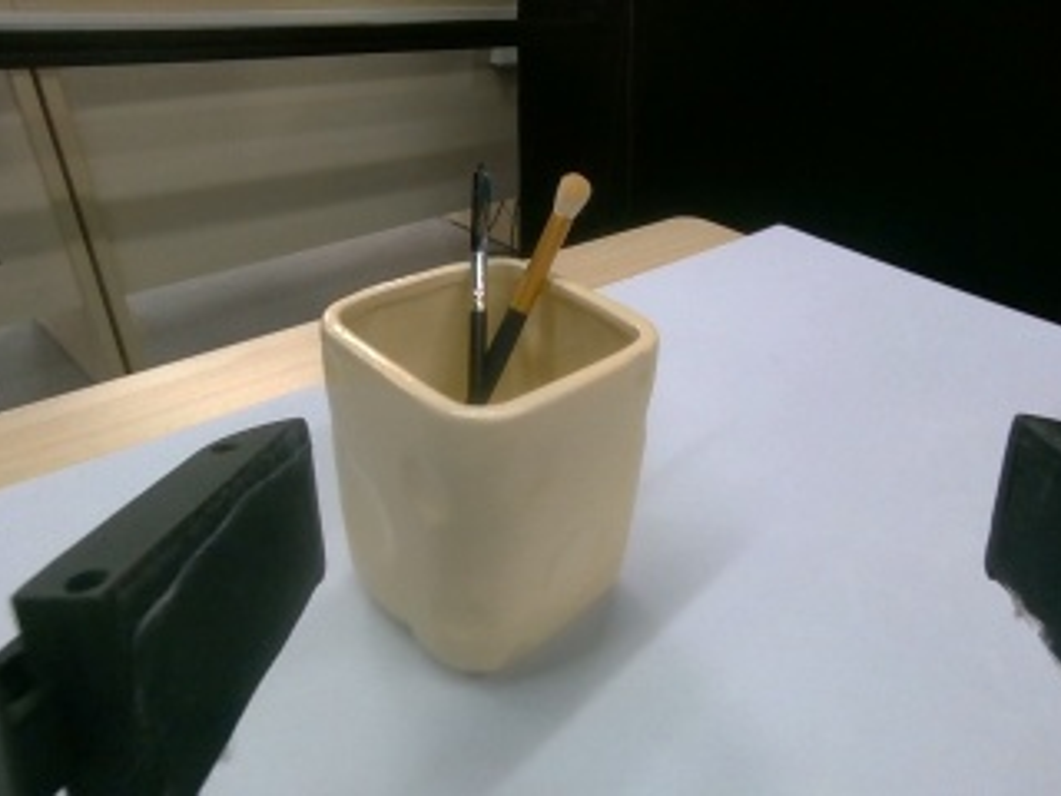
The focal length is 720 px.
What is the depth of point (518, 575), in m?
0.212
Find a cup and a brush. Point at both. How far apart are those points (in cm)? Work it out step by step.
Cup: at (489, 489), depth ≈ 18.8 cm
Brush: at (571, 190), depth ≈ 23.5 cm
Difference across the image ≈ 9.4 cm
Depth difference = 23.5 - 18.8 = 4.7 cm
Total distance = sqrt(difference across the image^2 + depth difference^2) = sqrt(9.4^2 + 4.7^2) = 10.5 cm
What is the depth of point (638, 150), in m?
1.457
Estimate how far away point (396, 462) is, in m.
0.198
